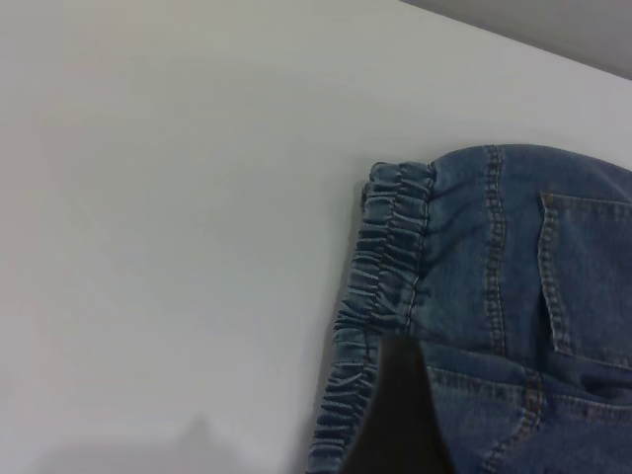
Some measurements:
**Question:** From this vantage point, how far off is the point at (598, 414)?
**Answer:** 34.2 centimetres.

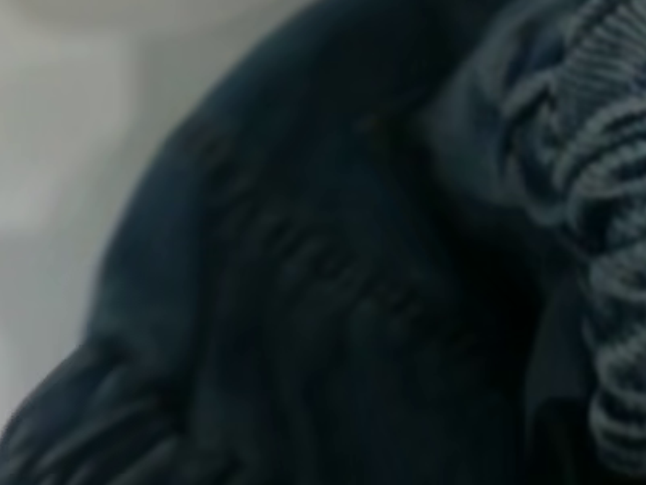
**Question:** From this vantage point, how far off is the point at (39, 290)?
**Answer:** 27.3 centimetres.

